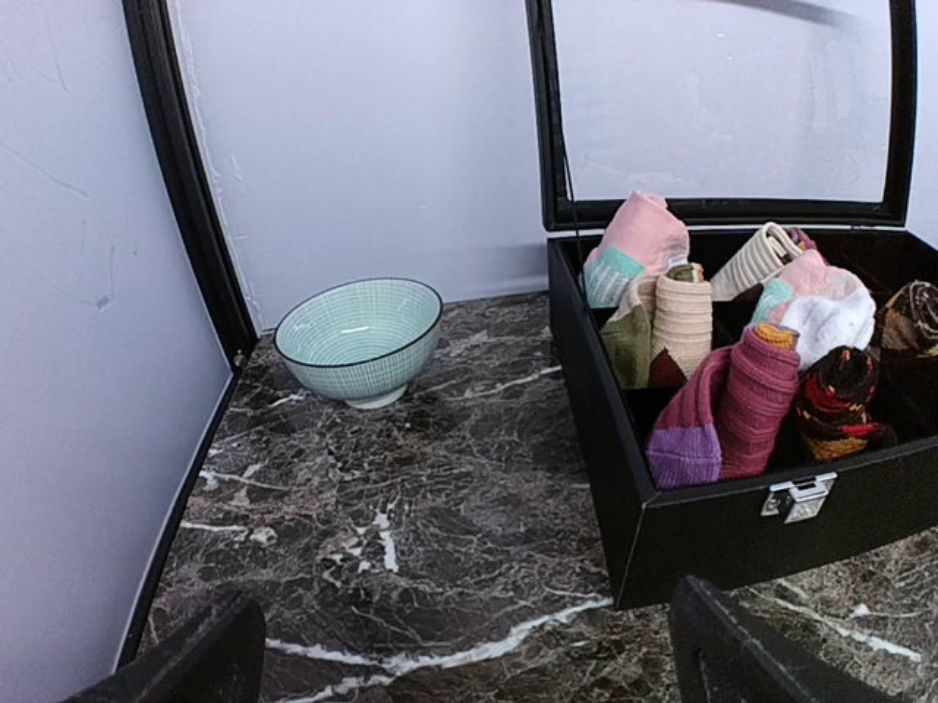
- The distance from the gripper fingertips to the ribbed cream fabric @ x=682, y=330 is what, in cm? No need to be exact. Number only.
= 22
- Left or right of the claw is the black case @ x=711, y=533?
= right
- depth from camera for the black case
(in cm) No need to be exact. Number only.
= 16
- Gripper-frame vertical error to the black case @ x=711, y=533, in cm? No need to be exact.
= 4 down
